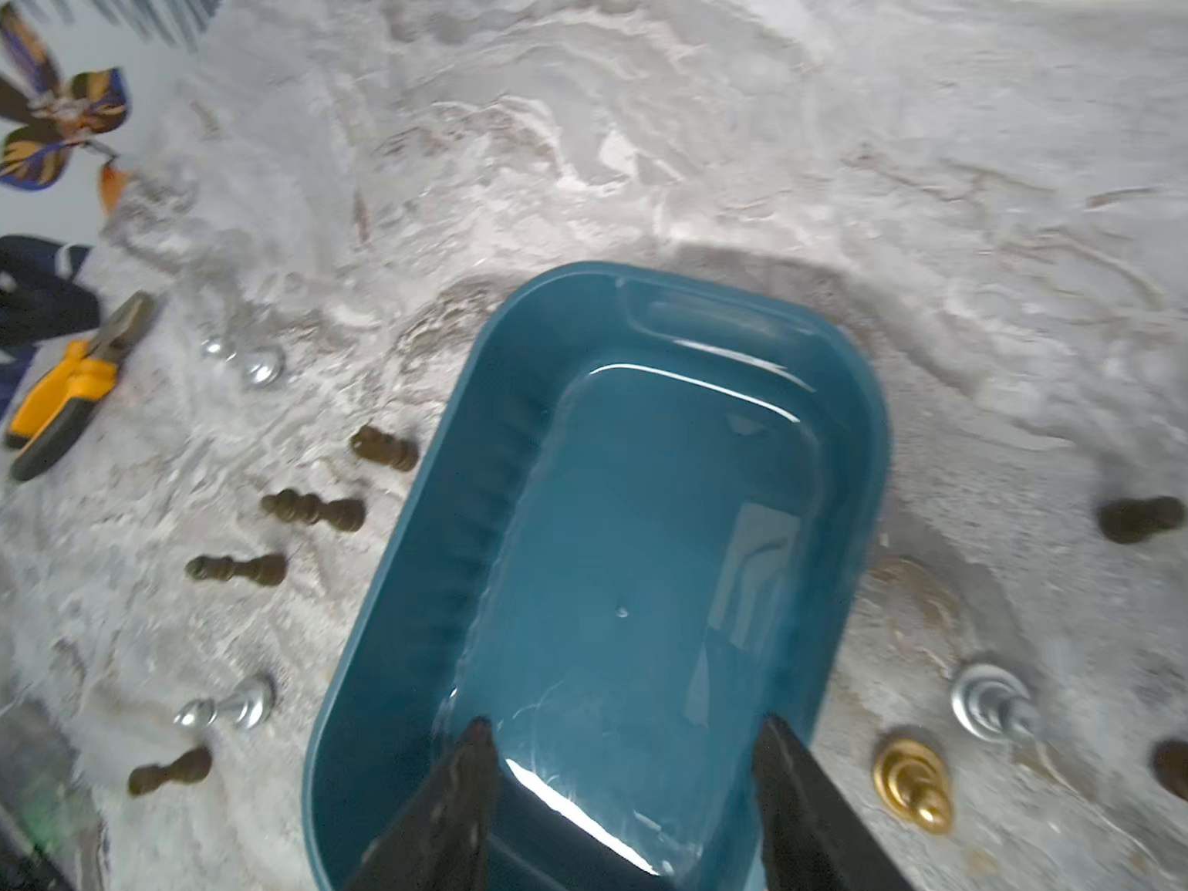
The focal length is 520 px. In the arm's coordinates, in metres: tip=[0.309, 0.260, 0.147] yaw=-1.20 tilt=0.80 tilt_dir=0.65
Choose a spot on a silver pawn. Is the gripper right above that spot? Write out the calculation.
Silver pawn: at (243, 705)
Where the gripper would land: (717, 679)
Offset right in the picture ≈ -0.251 m
Offset up in the picture ≈ -0.021 m
Picture right, in the arm's axes = (cos(yaw), sin(yaw)) = (cos(-1.20), sin(-1.20)) = (0.362, -0.932)
Picture up, in the arm's axes = (-sin(yaw), cos(yaw)) = (0.932, 0.362)
Move = offset right × picture right + offset up × picture up = -0.251 × (0.362, -0.932) + (-0.021) × (0.932, 0.362) = (-0.110, 0.226) m
Target = tip + move = (0.309, 0.260) + (-0.110, 0.226) = (0.199, 0.486) m
Length of the move = √((-0.110)² + 0.226²) = 0.251 m
Lined up (within 0.02 m)? 0.251 ≥ 0.02, so no
